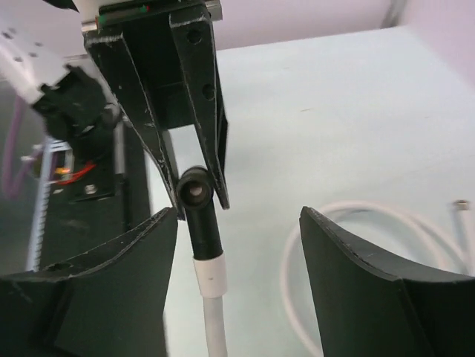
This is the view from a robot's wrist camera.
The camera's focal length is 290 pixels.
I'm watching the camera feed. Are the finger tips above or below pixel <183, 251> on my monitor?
above

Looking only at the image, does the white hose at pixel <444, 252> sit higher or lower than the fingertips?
lower

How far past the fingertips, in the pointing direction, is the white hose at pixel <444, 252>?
~9.6 cm

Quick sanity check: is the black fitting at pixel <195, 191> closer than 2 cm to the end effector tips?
no

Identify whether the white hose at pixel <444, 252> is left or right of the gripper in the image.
right

